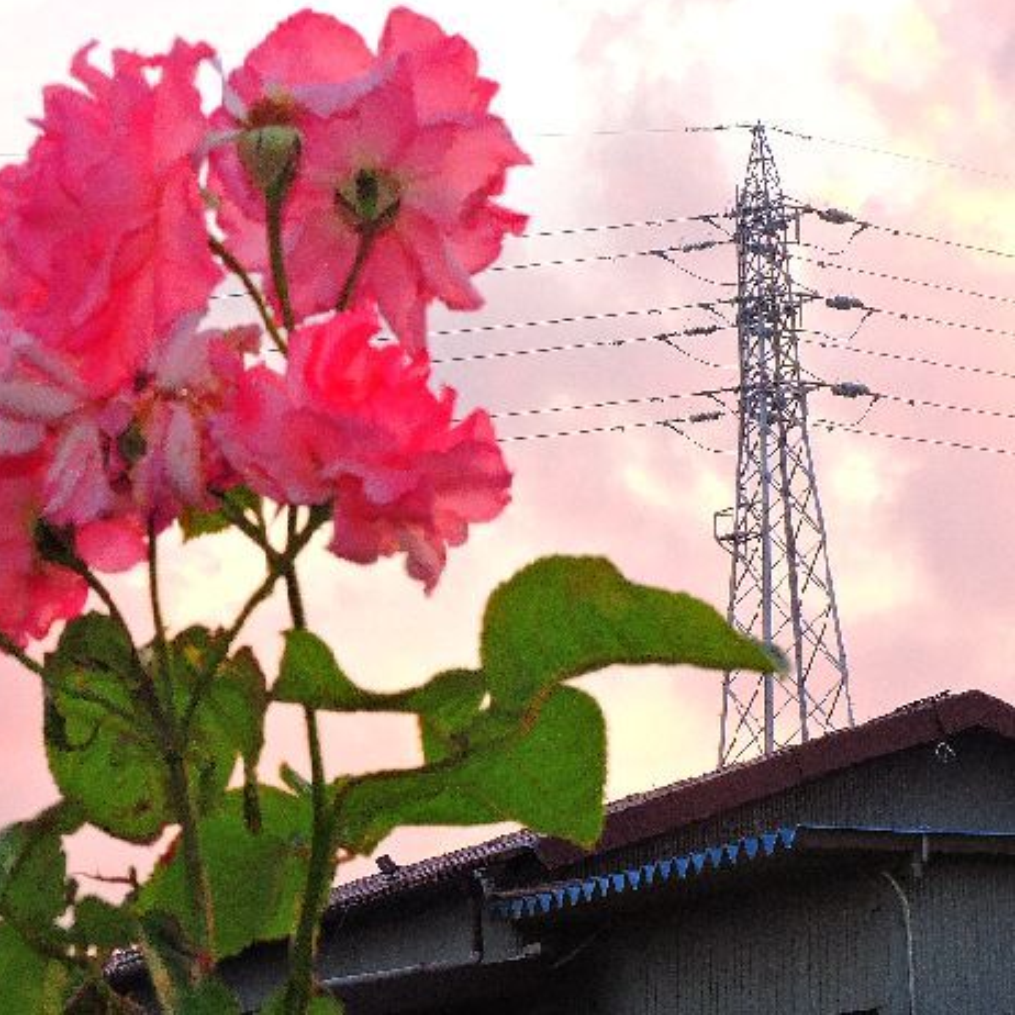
Q1. Work out how far the rose bloom at (84, 227) is from the camera's viewpoint. In centimetres, please.
A1. Looks like 84.4 centimetres.

Q2. How long is the green leaf at (598, 629) at its longest point, in centimetres?
A2. Around 7.3 centimetres long.

Q3. If I'm looking through this camera, how far away is the green leaf at (598, 629), in centimetres?
A3. Looks like 83.3 centimetres.

